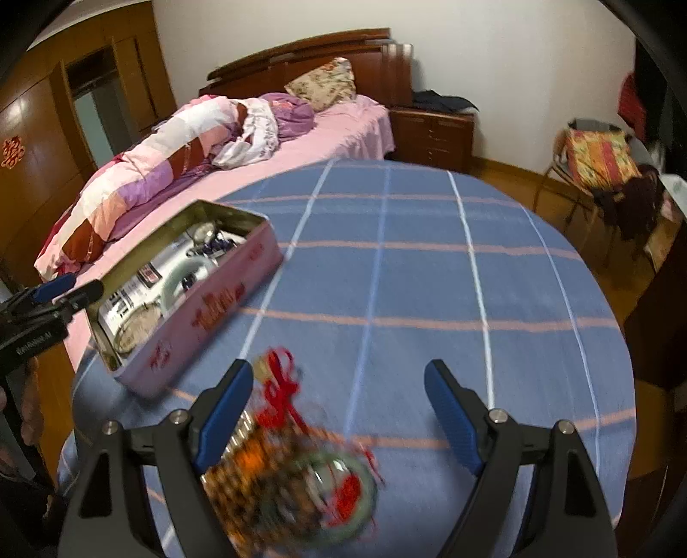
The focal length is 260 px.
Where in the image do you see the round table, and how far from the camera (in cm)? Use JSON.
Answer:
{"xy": [430, 279], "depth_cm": 21.5}

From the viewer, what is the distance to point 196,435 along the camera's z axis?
0.208ft

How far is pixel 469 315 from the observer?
185 millimetres

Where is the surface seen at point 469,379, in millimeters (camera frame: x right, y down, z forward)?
(90, 57, 153)

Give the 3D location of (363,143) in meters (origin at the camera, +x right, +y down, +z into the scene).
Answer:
(0.133, -0.712, 1.101)

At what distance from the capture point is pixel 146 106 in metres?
1.73

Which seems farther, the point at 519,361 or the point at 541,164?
the point at 541,164

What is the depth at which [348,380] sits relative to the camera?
0.17 m

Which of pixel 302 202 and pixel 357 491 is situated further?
pixel 302 202

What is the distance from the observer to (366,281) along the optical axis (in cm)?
22.5

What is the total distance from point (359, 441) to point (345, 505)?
0.04m

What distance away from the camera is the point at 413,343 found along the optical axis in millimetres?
180

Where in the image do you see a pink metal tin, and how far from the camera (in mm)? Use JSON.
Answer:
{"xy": [223, 296], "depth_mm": 211}

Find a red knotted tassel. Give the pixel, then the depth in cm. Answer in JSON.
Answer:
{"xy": [279, 386], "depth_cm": 16.5}

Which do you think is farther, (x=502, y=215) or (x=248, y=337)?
(x=502, y=215)

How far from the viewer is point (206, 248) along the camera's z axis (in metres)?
0.27

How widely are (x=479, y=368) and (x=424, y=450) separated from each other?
0.07 metres

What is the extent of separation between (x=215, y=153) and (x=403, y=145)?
113.8 centimetres

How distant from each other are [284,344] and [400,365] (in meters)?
0.09

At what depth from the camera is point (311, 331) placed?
7.89 inches
